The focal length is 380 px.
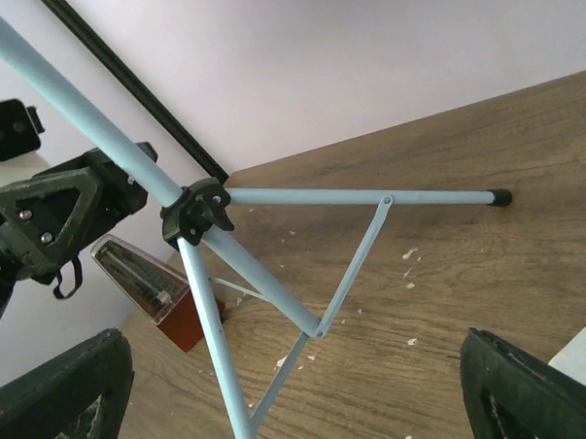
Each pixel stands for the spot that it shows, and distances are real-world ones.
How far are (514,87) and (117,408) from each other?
61.0 centimetres

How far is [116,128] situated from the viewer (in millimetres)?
255

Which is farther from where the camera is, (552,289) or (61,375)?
(552,289)

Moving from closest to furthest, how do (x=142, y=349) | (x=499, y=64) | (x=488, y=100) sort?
(x=499, y=64)
(x=488, y=100)
(x=142, y=349)

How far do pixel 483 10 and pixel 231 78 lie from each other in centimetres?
46.4

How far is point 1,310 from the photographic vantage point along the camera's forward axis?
346mm

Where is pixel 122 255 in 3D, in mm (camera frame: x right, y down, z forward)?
(-242, 52, 536)

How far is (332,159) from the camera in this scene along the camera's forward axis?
72.4 centimetres

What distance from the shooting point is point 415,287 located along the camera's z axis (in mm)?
408

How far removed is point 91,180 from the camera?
0.247 metres

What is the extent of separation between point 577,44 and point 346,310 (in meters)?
0.428

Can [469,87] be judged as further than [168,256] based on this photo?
No

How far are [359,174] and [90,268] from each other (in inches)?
24.11

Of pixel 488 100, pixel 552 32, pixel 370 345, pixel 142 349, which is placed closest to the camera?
pixel 370 345

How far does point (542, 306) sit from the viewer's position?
12.41 inches

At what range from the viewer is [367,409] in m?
0.347

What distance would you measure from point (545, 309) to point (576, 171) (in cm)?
16.3

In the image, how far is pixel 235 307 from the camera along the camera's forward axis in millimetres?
585

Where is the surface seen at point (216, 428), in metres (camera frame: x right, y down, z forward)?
(-0.090, 0.245, 0.441)

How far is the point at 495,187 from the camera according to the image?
1.421 ft

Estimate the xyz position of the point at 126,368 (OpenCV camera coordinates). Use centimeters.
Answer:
(-4.1, 3.6, 9.2)

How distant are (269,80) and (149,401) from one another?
0.584 meters

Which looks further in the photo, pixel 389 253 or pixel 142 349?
pixel 142 349
